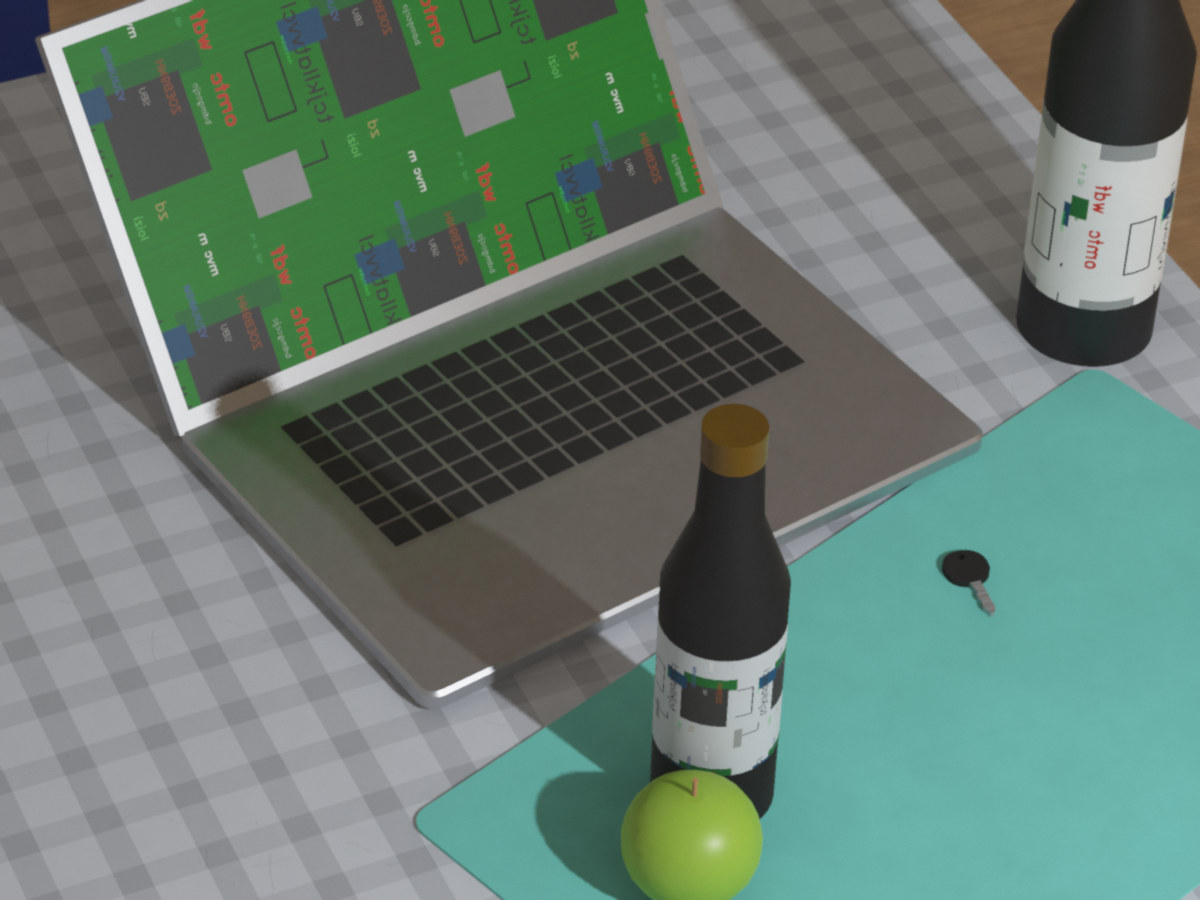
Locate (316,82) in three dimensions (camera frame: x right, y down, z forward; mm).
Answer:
(-151, -196, 1995)

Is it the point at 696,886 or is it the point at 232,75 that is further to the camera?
the point at 232,75

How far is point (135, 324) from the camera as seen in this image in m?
1.957

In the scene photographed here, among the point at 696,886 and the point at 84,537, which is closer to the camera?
the point at 696,886

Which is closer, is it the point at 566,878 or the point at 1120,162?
the point at 566,878

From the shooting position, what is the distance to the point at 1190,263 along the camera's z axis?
353.5 cm

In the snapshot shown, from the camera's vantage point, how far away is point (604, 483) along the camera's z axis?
1943 mm

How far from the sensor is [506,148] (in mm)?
2053

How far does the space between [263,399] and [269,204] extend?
4.08 inches

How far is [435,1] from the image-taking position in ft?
6.654

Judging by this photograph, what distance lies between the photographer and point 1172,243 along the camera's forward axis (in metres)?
3.557

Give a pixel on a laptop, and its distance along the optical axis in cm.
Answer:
(463,308), 204.4 cm

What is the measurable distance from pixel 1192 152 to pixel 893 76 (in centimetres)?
147.9

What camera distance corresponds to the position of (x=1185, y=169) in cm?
364.6

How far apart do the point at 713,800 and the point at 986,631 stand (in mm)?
236

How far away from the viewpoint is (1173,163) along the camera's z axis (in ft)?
6.474

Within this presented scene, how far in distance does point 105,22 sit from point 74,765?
15.62 inches

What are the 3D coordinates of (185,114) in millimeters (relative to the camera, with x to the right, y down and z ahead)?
(-217, -176, 1958)
